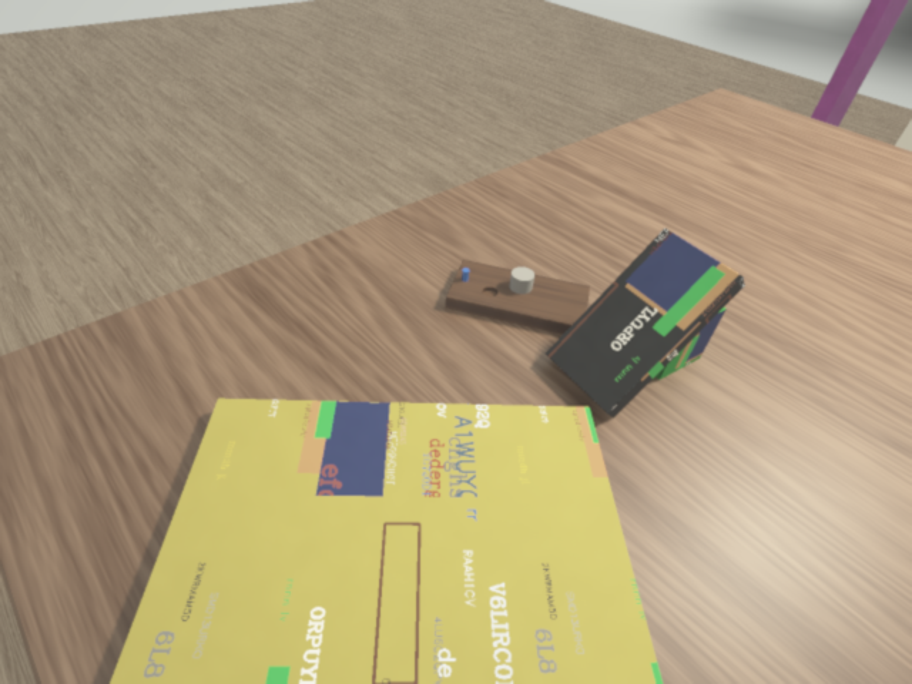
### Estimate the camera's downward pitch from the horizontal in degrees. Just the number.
43

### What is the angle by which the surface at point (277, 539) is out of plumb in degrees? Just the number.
90

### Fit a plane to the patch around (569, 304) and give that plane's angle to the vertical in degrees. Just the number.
90

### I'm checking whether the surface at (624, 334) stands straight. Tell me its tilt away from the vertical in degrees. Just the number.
48

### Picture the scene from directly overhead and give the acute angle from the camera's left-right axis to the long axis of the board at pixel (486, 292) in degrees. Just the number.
15

